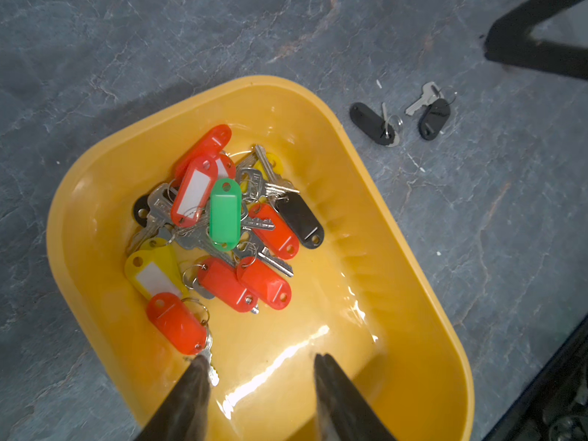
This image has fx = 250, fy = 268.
How far left or right of the fingertips is the red-tagged key at (169, 313)?
1) right by 6 cm
2) left by 6 cm
=> 2
In gripper-forward terms, how far away is the red-tagged key at (169, 313) from the tips?
1) 3 cm
2) 6 cm
3) 4 cm
=> 2
Tell me whether the black tag at (297, 215) sits left of the fingers.
1) Yes
2) No
=> 2
State whether the green-tagged key at (225, 196) appears left or right of the gripper.
1) left
2) right
=> 1
The green-tagged key at (225, 196): does the gripper go up or down in its camera picture to point straight at it?
1) down
2) up
=> 2
